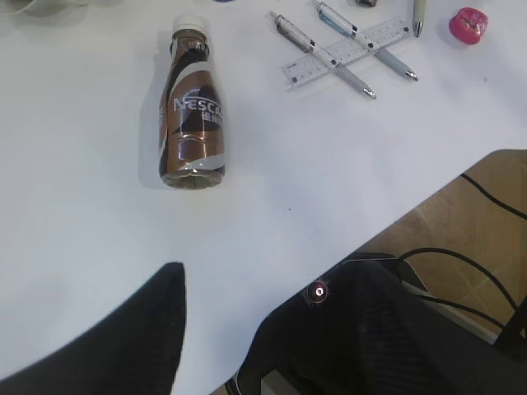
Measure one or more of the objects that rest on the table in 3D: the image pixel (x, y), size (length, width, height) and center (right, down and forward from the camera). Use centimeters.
1. brown Nescafe bottle: [192, 149], [16.2, 5.3, 5.7], [-6.9, -9.0, 37.8] cm
2. red round object: [469, 25], [3.9, 3.5, 1.9], [23.9, -20.1, 47.3] cm

